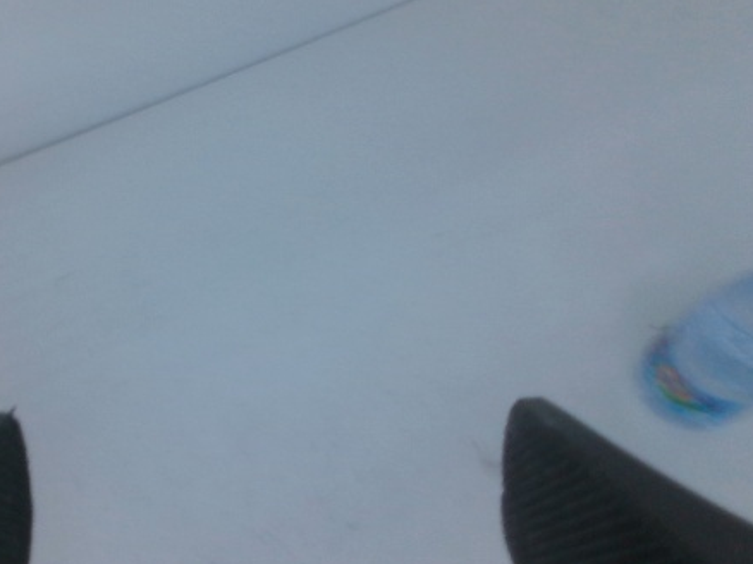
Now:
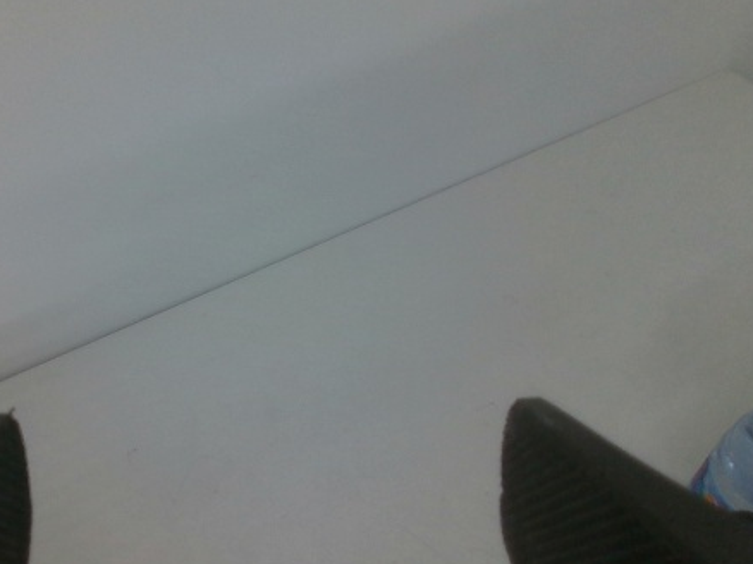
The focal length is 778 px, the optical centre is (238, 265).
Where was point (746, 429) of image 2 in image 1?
[716, 302]
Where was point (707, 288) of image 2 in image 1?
[687, 146]
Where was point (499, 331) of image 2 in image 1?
[466, 180]
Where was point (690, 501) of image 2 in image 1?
on the gripper
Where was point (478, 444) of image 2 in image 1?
[433, 297]
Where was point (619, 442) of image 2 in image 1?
[578, 301]
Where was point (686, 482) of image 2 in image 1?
[642, 344]
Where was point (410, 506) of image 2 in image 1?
[357, 356]
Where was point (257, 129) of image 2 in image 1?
out of view
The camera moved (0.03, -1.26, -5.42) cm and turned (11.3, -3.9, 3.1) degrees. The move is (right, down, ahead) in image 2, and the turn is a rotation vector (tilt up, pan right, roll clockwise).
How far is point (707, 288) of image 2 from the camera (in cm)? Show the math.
Match in image 1: (687, 146)
Lens distortion: small
Corrected for the turn = (687, 146) rotated by (-11.3, 3.9, -3.1) degrees = (750, 272)
Parallax in x = 750 - 707 = 43 px
Pixels from centre = 750 - 238 = 512 px
Depth = (focal length * move right - pixels from centre * move ahead) / parallax = (778 * 0.03 - 512 * (-5.42)) / 43 = (23.34 - (-2775.04)) / 43 = 2798.38 / 43 = 65.1 cm
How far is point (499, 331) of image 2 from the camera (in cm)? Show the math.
Match in image 1: (466, 180)
Lens distortion: small
Corrected for the turn = (466, 180) rotated by (-11.3, 3.9, -3.1) degrees = (523, 320)
Parallax in x = 523 - 499 = 24 px
Pixels from centre = 523 - 238 = 285 px
Depth = (focal length * move right - pixels from centre * move ahead) / parallax = (778 * 0.03 - 285 * (-5.42)) / 24 = (23.34 - (-1544.7)) / 24 = 1568.04 / 24 = 65.3 cm
